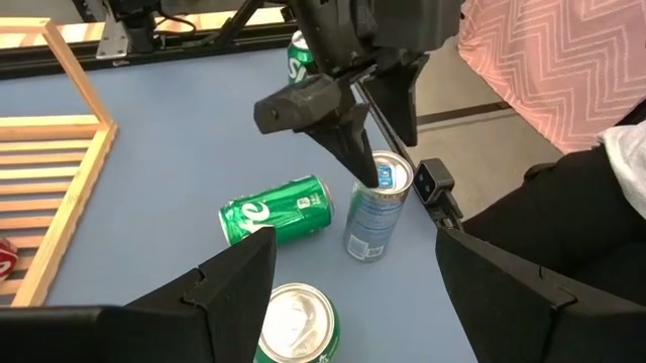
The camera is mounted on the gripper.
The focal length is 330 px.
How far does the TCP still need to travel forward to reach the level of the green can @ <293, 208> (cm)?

23.4

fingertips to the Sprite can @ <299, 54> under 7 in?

No

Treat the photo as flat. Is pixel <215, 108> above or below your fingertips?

Above

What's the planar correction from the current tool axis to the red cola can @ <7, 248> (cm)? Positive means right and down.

-35.4, +12.8

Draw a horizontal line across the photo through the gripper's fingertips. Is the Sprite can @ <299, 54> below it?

No

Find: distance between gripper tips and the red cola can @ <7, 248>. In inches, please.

16.9

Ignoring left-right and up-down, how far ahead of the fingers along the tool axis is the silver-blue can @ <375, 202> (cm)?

18.1

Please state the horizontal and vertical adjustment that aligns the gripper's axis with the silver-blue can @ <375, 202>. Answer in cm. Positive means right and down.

+3.5, +6.2

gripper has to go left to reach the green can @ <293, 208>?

Yes

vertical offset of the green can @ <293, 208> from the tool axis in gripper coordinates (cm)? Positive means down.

+9.2

